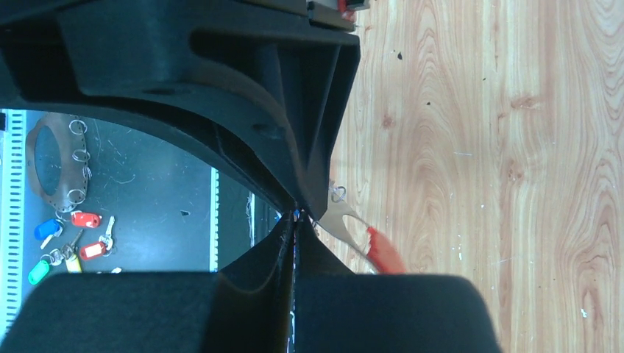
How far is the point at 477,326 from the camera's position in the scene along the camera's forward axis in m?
0.03

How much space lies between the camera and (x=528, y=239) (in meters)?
0.39

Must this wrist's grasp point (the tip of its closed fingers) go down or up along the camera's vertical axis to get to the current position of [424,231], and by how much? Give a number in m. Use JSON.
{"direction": "down", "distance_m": 0.054}

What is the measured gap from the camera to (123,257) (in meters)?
0.49

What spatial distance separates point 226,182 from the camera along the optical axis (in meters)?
0.46

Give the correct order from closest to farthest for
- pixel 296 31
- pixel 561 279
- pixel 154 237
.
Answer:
pixel 296 31 < pixel 561 279 < pixel 154 237

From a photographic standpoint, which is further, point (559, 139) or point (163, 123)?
point (559, 139)

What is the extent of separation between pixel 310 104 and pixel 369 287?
3.40 inches

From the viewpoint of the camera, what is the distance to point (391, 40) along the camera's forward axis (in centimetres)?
42.3

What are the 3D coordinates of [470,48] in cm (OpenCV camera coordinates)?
(20.8, -16.3, 40.5)

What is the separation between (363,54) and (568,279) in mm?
383

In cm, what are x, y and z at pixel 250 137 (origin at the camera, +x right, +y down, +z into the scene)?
(-1.6, -1.0, 8.5)

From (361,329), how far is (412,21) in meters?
0.47

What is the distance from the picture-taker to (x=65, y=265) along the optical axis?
0.50 meters

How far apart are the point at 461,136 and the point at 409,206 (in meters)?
0.11

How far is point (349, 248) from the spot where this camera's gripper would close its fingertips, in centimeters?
29.8

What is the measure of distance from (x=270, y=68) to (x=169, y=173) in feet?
1.47

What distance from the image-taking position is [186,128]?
3.45 inches

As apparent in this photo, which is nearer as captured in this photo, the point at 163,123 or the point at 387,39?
the point at 163,123

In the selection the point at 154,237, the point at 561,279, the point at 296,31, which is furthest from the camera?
the point at 154,237

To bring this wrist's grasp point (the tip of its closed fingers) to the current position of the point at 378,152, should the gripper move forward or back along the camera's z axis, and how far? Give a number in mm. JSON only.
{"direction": "forward", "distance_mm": 275}

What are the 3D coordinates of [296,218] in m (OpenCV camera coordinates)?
(-0.005, 0.017, 0.127)

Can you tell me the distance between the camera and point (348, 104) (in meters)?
0.43

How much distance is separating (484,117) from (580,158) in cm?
12.1

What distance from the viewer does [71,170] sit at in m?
0.50

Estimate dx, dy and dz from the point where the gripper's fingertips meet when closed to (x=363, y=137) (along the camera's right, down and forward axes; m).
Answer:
(0.079, -0.070, 0.279)

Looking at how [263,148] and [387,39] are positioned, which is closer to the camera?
[263,148]
